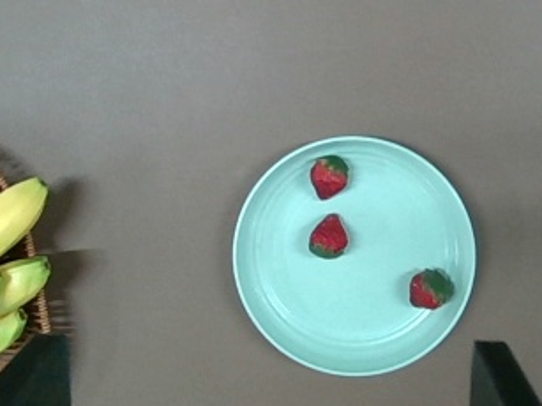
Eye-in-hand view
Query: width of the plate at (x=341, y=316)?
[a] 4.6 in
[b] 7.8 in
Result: b
